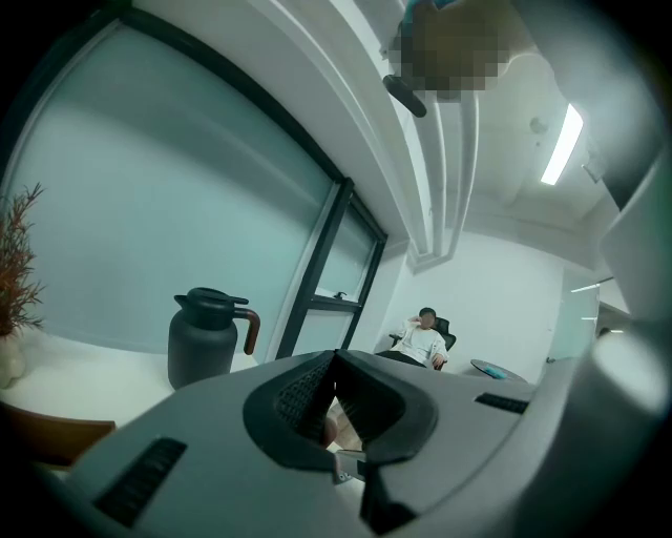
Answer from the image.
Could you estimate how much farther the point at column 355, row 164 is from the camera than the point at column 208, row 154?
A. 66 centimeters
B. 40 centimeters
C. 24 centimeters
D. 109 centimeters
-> B
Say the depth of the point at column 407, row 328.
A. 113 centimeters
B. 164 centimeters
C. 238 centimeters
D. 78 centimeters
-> B
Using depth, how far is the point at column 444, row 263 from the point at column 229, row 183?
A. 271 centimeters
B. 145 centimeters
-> A
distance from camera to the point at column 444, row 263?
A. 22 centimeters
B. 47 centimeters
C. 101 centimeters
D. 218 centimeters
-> D
